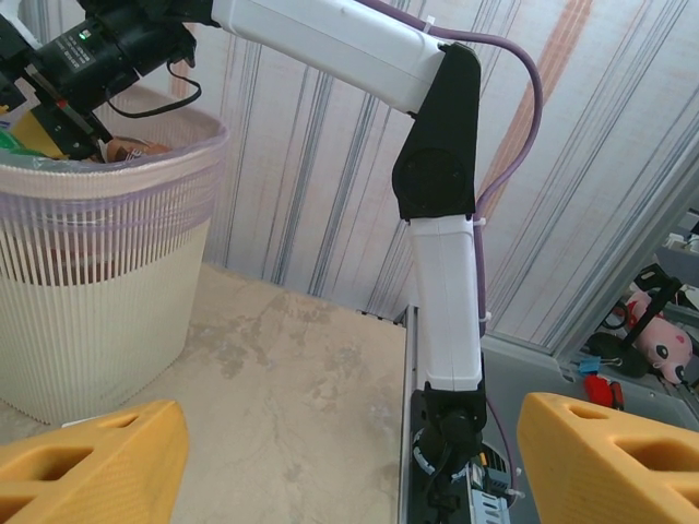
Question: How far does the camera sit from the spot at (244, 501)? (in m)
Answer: 0.429 meters

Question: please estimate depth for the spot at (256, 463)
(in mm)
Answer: 467 millimeters

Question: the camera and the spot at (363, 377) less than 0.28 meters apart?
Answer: No

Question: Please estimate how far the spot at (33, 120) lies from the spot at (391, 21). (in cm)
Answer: 30.1 centimeters

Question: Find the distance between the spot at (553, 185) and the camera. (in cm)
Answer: 66.2 centimeters

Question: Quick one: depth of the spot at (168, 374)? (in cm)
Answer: 53.1 centimeters

